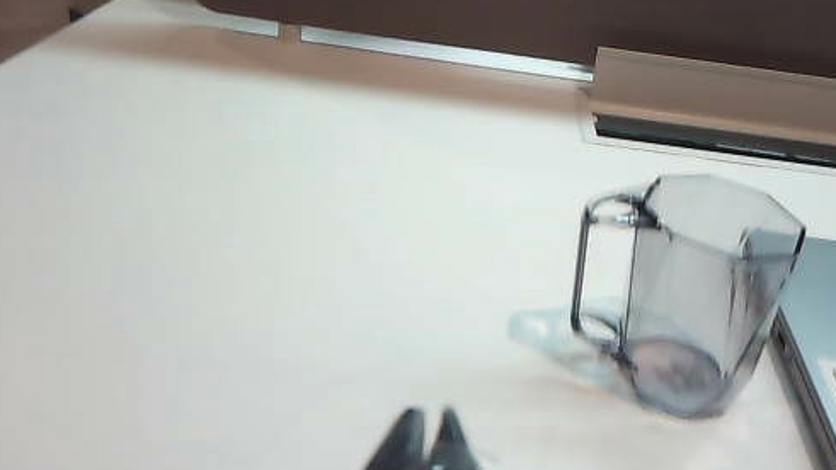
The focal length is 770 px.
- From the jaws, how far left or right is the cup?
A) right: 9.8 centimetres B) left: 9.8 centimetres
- A
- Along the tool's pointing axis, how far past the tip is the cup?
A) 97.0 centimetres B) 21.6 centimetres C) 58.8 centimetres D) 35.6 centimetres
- B
